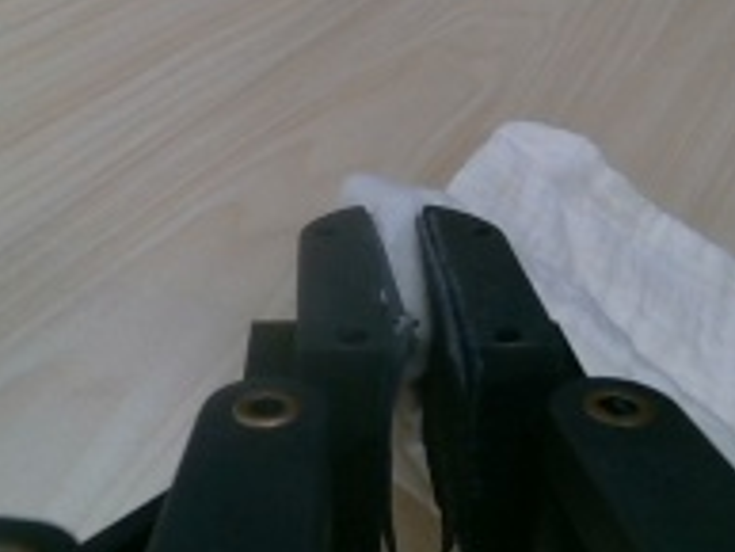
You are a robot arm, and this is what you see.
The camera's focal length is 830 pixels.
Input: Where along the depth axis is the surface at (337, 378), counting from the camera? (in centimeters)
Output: 7.7
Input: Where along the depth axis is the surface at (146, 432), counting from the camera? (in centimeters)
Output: 21.0
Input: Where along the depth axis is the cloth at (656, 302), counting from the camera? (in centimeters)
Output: 26.6
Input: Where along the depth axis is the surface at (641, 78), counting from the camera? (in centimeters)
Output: 37.6
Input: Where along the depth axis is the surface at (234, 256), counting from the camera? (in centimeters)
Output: 24.7
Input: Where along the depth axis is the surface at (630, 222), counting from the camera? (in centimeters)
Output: 28.6
